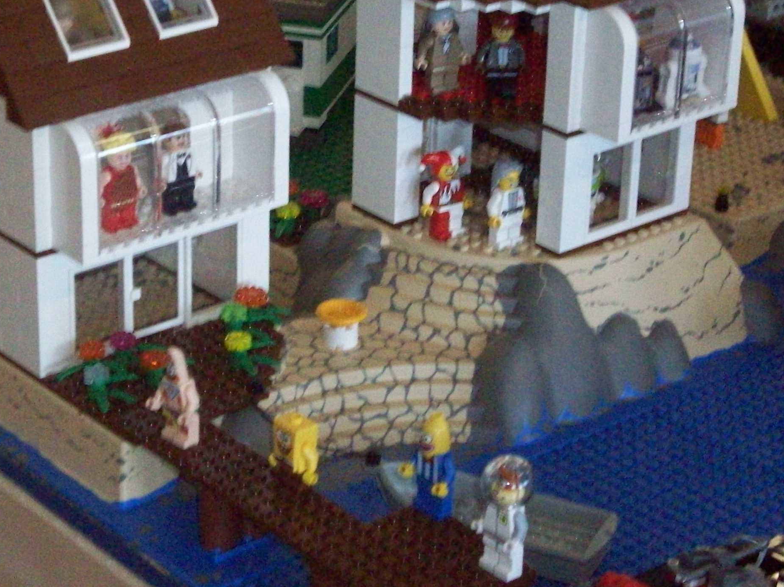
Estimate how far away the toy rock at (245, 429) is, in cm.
105.9
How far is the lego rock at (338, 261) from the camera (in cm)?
116.9
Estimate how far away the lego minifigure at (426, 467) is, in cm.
96.3
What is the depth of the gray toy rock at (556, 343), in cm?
111.8
